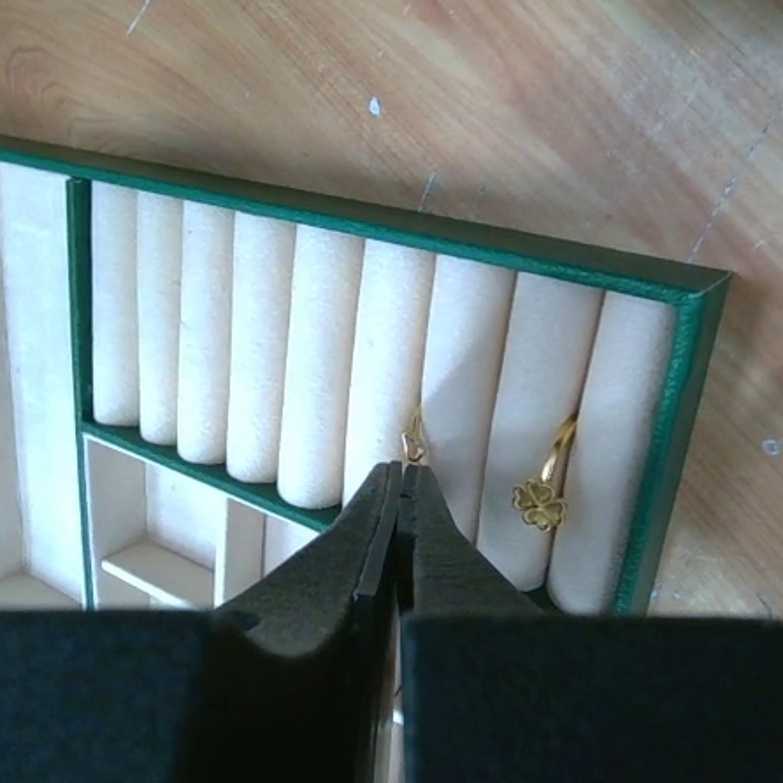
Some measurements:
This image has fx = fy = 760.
1. Looking down from my wrist, is the green box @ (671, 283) off to my left? True or false?
False.
2. What's the remaining forward stroke to the green box?
Around 0.3 inches.
